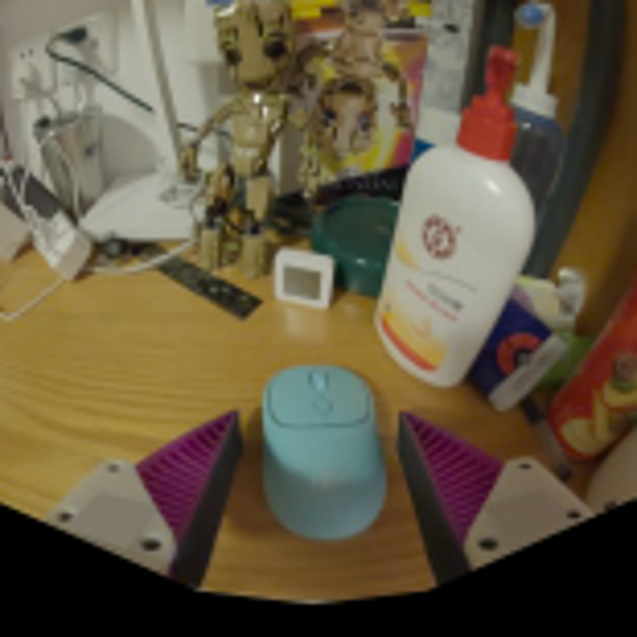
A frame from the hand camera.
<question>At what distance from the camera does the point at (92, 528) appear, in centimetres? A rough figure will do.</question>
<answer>Roughly 7 cm from the viewpoint.</answer>
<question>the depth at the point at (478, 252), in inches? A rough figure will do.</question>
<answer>Maybe 6 in.</answer>
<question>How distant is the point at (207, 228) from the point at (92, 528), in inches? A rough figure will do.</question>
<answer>Close to 10 in.</answer>
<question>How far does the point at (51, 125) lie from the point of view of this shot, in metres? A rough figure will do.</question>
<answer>Looks like 0.26 m.</answer>
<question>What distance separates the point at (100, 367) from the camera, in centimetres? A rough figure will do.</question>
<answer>About 22 cm from the camera.</answer>
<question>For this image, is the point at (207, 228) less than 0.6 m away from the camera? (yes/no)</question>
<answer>Yes.</answer>
